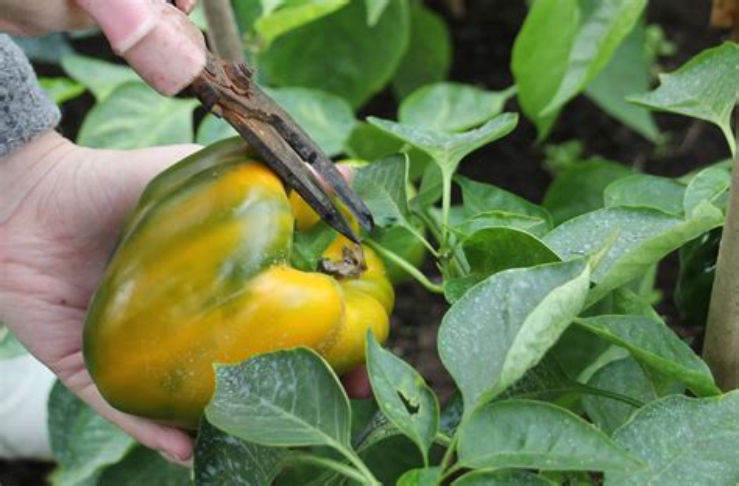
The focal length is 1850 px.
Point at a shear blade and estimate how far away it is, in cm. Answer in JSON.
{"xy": [315, 159], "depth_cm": 60.7}
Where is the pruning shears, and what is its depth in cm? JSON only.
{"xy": [278, 142], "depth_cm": 59.7}
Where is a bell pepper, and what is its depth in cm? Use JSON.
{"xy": [219, 288], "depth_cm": 57.5}
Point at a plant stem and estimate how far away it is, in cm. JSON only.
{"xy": [445, 207], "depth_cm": 61.4}
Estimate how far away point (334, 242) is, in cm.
62.6
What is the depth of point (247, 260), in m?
0.58
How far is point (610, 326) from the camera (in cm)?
55.4
